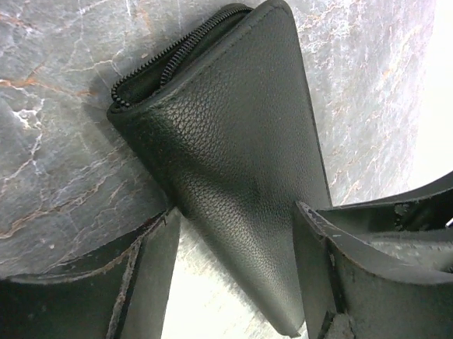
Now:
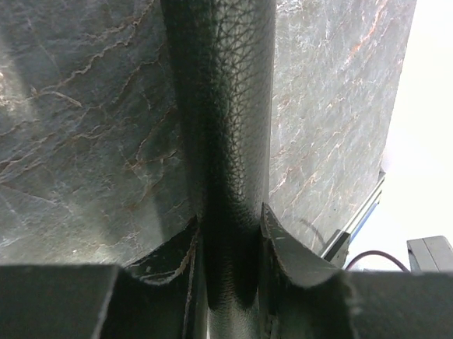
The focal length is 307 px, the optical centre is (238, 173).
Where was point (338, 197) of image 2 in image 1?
hidden
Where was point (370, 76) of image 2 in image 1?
[398, 100]
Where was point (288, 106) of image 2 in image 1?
[339, 113]
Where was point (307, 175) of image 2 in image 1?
[351, 181]
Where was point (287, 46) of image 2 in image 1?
[339, 62]
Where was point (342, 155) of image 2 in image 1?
[378, 170]
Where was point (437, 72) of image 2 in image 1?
out of view
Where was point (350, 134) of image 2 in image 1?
[384, 151]
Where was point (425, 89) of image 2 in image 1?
[446, 117]
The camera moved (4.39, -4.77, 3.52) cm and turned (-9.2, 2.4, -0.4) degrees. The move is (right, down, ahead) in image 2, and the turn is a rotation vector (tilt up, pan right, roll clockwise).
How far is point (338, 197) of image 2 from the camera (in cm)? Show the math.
Same point in image 1: hidden, so can't triangulate
Depth ~ 42.1 cm
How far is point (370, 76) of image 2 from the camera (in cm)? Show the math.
Same point in image 1: (398, 100)
Lens distortion: small
Corrected for the turn = (398, 100) rotated by (9.2, -2.4, 0.4) degrees = (391, 49)
Disparity in y = 49 - 76 = -27 px
Pixels from centre = 49 - 173 = -124 px
Depth = (focal length * move down - pixels from centre * move ahead) / disparity = (307 * (-4.77) - (-124) * 3.52) / (-27) = (-1464.39 - (-436.48)) / (-27) = -1027.91 / (-27) = 38.1 cm
